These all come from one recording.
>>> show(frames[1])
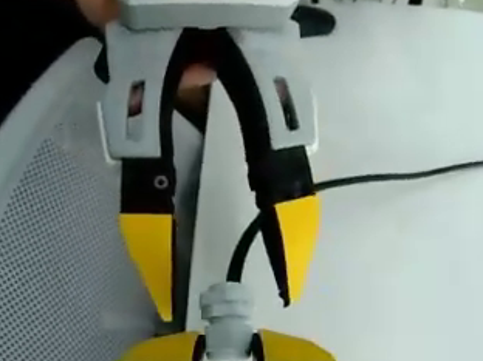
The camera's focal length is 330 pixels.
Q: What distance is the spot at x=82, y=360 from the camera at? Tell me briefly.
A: Looks like 20.5 cm.
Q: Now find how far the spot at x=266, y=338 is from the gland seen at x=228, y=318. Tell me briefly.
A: Somewhere around 2.0 cm.
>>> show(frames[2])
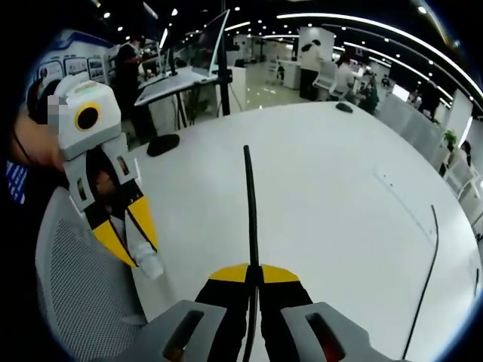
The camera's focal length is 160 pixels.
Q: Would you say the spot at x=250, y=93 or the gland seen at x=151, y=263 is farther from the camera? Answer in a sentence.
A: It's the spot at x=250, y=93.
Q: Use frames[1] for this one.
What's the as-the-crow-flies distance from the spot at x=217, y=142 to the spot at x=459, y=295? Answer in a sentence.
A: It's about 28.0 cm.
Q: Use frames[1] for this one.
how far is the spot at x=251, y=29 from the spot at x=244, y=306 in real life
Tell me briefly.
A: Best guess: 12.0 cm.
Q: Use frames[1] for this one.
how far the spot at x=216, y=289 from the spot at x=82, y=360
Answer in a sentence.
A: That's roughly 17.0 cm.
